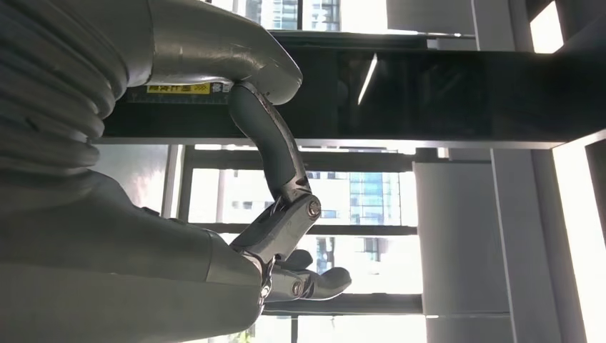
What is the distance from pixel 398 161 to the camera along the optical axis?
2626 mm

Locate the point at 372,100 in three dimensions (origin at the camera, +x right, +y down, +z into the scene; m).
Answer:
(0.095, -0.096, 0.435)

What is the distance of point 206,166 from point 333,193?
3.478ft

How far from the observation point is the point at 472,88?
439 mm

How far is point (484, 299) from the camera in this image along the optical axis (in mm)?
2243

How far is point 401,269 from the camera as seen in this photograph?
101.26 inches

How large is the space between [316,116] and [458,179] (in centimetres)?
228.3

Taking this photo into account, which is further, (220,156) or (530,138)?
(220,156)

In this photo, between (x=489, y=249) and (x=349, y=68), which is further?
(x=489, y=249)

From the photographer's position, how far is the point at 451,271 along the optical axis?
228.6 centimetres

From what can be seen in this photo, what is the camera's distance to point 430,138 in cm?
42.7

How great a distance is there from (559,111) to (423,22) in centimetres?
219.9

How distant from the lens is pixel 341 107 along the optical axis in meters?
0.432

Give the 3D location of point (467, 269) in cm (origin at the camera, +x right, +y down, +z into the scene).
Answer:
(118.6, 71.1, 228.2)

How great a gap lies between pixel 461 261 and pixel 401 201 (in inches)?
24.94

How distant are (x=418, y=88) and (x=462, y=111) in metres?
0.067

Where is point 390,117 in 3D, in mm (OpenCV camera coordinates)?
(119, -72, 431)

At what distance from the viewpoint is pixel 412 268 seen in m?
2.568

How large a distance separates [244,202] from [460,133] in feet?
7.785

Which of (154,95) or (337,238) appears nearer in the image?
(154,95)

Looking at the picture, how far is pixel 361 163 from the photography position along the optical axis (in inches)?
103.83
